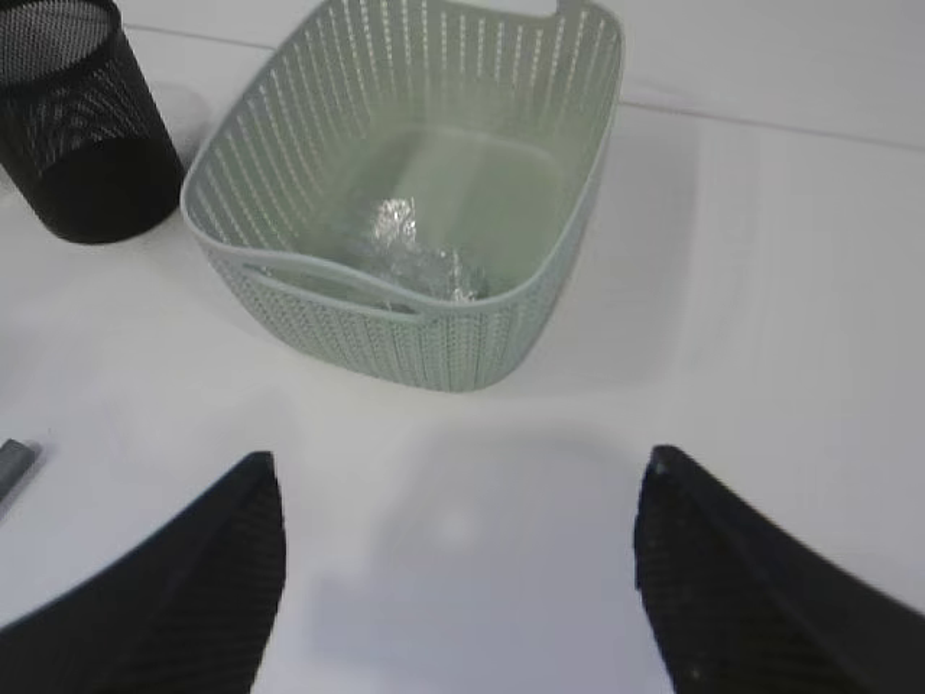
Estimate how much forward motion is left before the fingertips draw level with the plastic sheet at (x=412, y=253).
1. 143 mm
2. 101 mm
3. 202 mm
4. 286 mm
3. 202 mm

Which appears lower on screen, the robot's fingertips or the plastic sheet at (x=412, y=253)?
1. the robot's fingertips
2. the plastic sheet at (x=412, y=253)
1. the robot's fingertips

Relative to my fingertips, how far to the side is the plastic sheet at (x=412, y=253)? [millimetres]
Left by 17 mm

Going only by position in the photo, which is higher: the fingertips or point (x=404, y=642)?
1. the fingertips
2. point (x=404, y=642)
1. the fingertips

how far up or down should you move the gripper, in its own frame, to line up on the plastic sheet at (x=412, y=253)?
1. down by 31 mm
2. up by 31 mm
1. down by 31 mm

